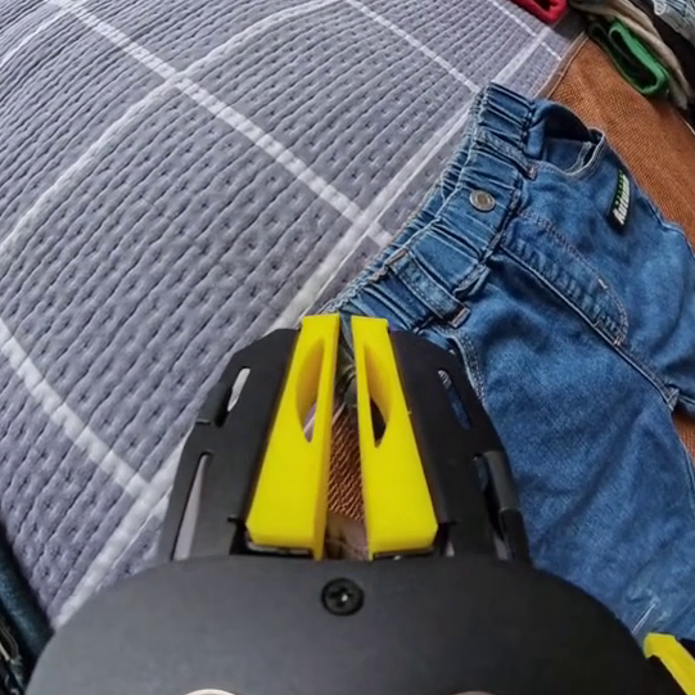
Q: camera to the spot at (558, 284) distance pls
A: about 23.3 cm
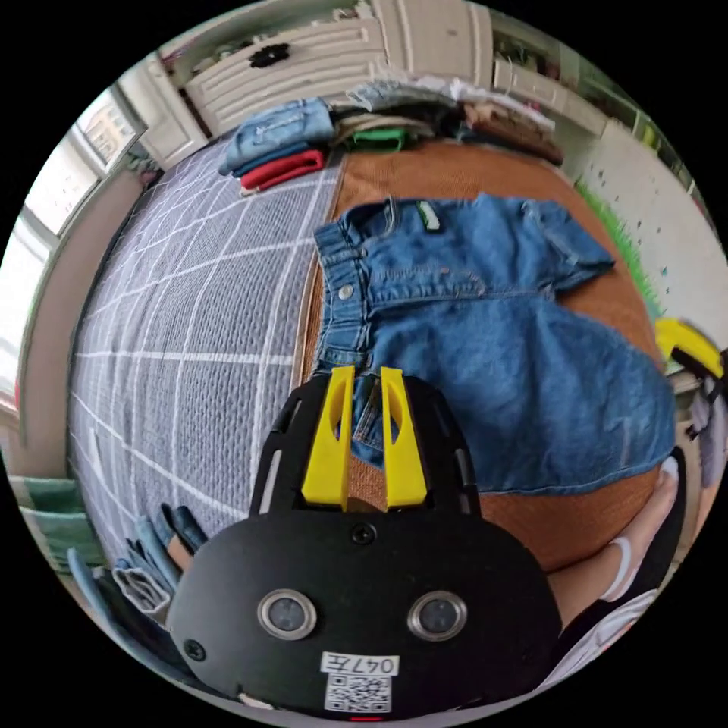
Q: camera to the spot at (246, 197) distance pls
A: about 38.9 cm
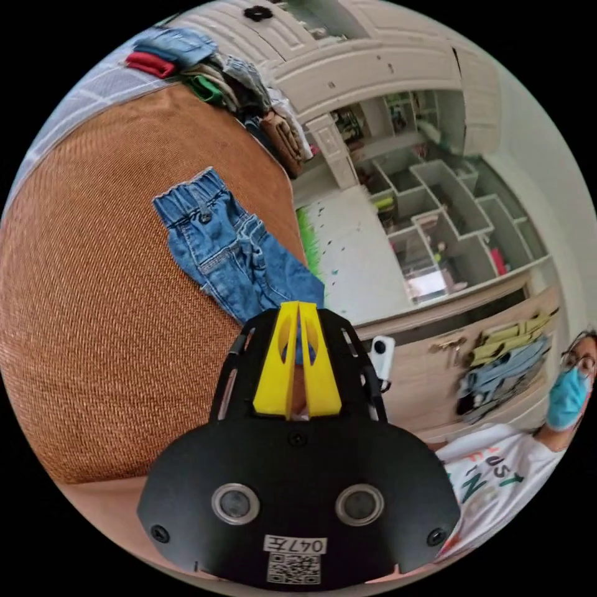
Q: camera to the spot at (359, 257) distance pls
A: about 153.4 cm
